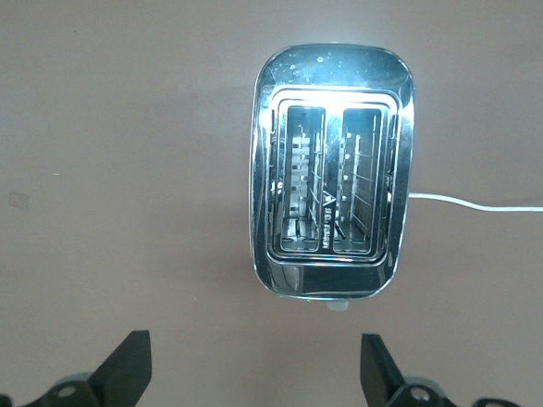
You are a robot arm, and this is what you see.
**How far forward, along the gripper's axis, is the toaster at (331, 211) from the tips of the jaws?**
About 19 centimeters along the axis.

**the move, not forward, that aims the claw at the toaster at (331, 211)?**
Adjust 6 centimeters to the right and 4 centimeters up.

